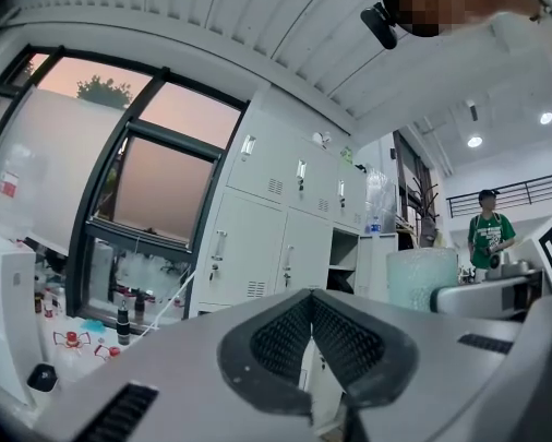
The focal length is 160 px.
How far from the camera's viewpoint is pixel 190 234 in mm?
1275

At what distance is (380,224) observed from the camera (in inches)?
38.71

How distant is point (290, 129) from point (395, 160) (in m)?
2.56

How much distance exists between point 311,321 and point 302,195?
72.9 cm

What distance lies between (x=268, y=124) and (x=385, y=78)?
1.44 meters

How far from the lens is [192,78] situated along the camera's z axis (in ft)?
4.09

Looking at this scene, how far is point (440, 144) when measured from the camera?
3.35m

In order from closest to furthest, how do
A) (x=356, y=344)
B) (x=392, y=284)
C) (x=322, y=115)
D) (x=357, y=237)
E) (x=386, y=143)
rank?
(x=356, y=344), (x=392, y=284), (x=357, y=237), (x=322, y=115), (x=386, y=143)

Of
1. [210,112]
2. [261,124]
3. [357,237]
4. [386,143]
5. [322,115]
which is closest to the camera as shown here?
[261,124]

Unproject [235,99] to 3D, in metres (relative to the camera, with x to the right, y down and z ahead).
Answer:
(-0.469, -1.244, 1.472)

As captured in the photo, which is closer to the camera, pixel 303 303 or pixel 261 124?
pixel 303 303

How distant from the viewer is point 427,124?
308.1 cm

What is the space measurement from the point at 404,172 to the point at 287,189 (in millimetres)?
3942

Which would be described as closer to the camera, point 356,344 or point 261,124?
point 356,344

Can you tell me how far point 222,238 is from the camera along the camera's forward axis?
0.62 meters

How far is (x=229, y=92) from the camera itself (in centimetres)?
140.3

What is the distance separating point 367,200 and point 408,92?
53.77 inches

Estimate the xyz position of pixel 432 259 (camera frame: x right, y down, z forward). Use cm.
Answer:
(14.0, 3.8, 10.8)

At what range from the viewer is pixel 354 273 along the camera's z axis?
3.127ft

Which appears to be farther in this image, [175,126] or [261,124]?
[175,126]

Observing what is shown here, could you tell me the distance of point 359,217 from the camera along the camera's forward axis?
0.97 m

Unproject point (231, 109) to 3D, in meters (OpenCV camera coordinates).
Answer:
(-0.496, -1.141, 1.506)

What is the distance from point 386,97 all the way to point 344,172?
129.6cm
